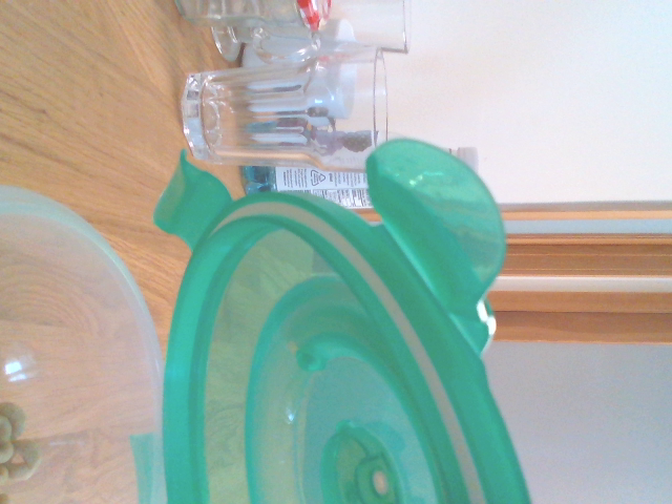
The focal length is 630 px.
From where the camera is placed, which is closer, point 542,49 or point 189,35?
point 189,35

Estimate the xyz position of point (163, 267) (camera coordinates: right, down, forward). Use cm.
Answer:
(-11.5, 1.4, 42.0)

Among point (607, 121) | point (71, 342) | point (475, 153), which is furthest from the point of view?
point (607, 121)

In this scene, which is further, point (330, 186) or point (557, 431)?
point (557, 431)

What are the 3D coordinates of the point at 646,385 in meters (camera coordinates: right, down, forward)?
(0.507, 0.229, 1.057)

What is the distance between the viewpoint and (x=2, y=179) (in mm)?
277

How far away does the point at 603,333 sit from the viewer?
1.02 m

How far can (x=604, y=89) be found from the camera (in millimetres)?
665

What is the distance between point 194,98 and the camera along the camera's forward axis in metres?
0.43

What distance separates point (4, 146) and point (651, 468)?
1.11 m

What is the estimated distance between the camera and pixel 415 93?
0.70m

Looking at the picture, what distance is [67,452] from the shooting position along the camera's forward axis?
0.32 metres

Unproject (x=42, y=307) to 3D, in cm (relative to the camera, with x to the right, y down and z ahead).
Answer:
(-13.8, 2.8, 30.0)

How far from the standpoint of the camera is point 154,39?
0.41 meters

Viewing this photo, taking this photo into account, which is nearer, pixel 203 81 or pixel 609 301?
pixel 203 81

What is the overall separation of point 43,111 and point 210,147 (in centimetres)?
14.9

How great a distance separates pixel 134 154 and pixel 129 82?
42 mm

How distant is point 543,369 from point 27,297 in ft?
3.11

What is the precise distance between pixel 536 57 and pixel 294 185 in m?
0.29

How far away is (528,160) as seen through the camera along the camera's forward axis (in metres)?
0.74

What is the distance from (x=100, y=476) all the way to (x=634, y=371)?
37.22 inches

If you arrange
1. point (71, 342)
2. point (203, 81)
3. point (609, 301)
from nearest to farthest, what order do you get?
point (71, 342), point (203, 81), point (609, 301)

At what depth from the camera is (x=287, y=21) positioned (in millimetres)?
447
